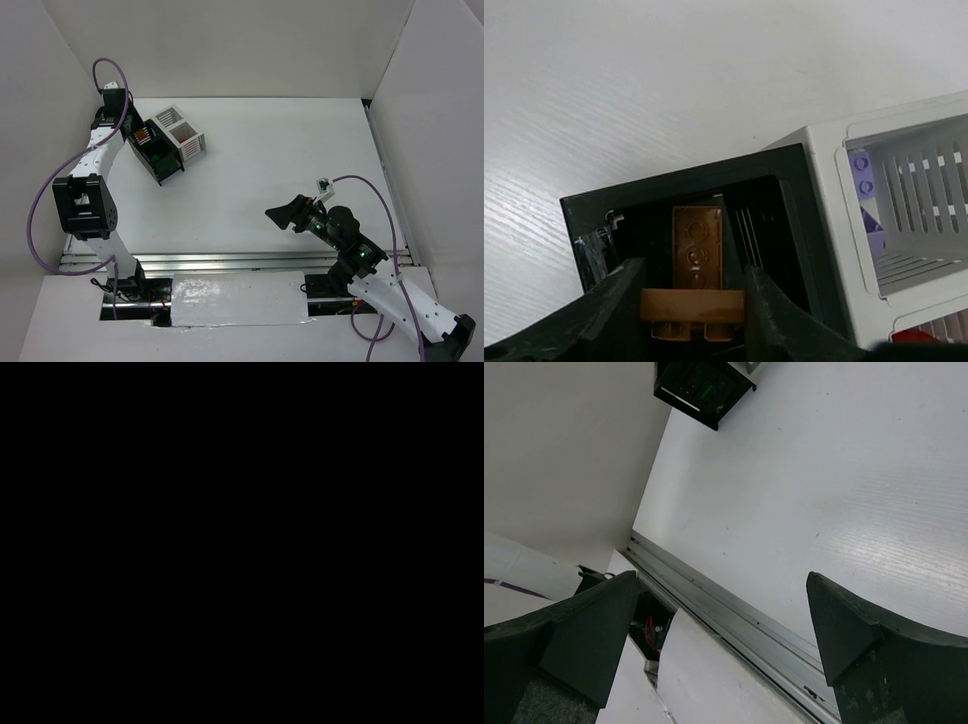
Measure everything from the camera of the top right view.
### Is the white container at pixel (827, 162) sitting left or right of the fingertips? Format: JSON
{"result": "right"}

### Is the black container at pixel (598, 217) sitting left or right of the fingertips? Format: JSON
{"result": "left"}

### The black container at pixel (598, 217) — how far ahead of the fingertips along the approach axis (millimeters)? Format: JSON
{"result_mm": 37}

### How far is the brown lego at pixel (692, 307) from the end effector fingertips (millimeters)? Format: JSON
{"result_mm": 17}

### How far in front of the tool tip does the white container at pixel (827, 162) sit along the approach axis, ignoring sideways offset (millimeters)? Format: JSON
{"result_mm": 70}

